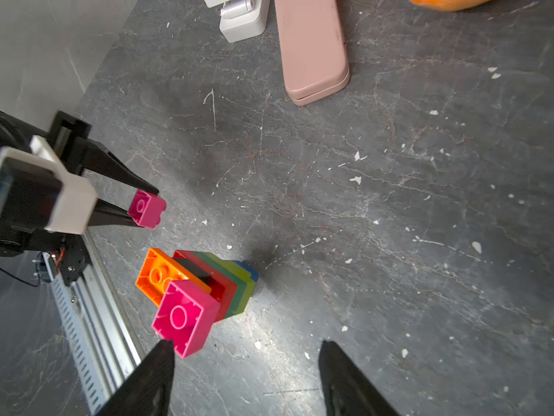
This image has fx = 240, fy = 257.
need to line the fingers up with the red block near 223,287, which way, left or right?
left
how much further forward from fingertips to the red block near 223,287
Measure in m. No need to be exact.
0.09 meters
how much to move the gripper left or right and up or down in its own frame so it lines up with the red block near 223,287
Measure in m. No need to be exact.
left: 0.02 meters, down: 0.05 meters
